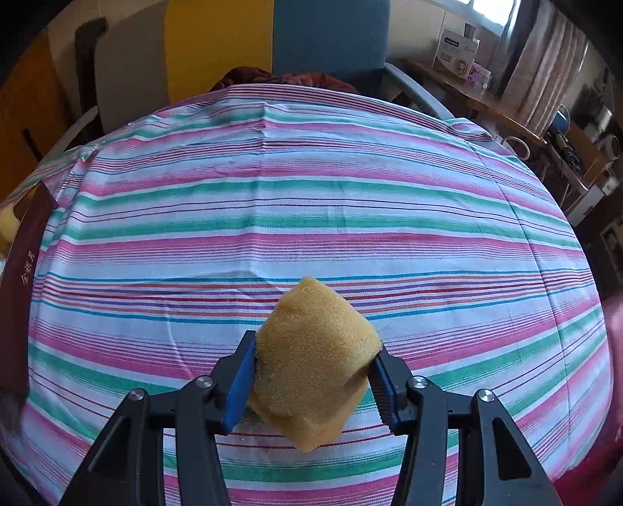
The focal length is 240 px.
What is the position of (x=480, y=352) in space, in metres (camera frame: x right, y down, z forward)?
(0.129, 0.061, 0.141)

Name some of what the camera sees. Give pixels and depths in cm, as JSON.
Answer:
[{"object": "striped cloth", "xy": [312, 202], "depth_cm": 19.5}]

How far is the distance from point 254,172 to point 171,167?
10.1cm

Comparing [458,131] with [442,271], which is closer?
[442,271]

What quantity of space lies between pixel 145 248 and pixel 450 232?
0.270 m

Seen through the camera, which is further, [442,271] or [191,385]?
[442,271]

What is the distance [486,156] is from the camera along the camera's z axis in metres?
0.286

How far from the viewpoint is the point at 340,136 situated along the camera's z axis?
0.249m

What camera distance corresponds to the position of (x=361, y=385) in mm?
98

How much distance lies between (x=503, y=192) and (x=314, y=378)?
34.9 cm

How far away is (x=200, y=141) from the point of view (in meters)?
0.232

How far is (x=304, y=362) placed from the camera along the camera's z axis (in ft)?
0.314

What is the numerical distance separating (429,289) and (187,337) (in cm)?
17.3

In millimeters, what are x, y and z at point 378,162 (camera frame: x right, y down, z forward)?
(73, -118, 231)

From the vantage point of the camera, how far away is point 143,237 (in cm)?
16.8

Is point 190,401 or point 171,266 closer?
point 190,401

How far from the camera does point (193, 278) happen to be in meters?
0.155

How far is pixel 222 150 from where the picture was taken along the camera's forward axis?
0.737ft
